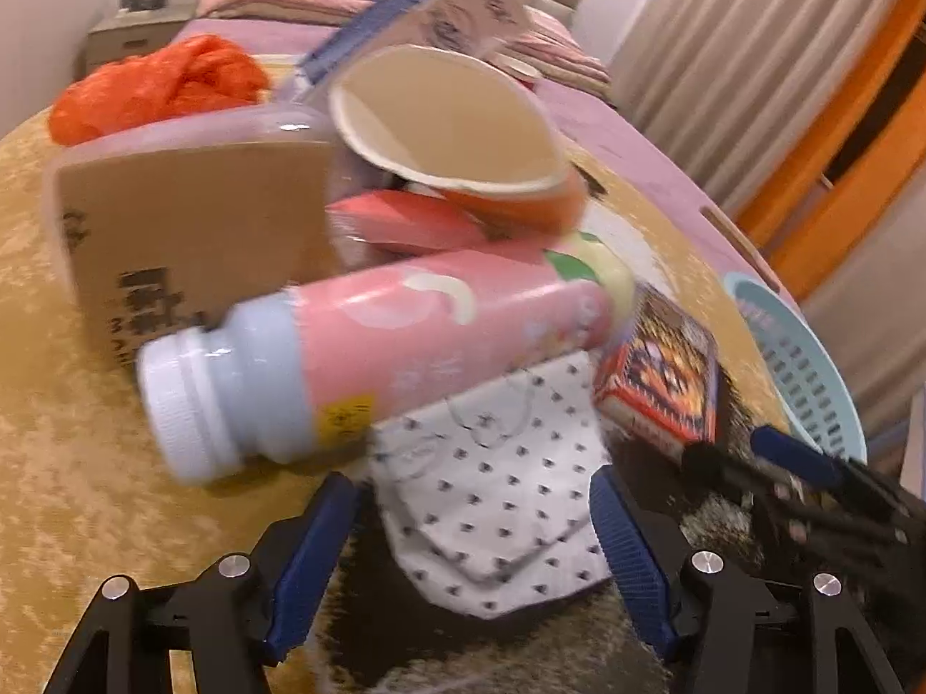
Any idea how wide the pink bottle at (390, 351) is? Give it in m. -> 0.041 meters
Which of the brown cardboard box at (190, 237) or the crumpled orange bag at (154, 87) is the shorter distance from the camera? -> the brown cardboard box
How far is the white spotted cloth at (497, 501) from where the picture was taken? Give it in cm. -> 13.5 centimeters
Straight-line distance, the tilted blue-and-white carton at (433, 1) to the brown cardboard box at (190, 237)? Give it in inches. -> 6.1 inches
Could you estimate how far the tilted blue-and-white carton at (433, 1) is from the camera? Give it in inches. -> 5.8 inches
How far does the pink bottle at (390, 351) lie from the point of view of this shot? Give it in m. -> 0.109 meters
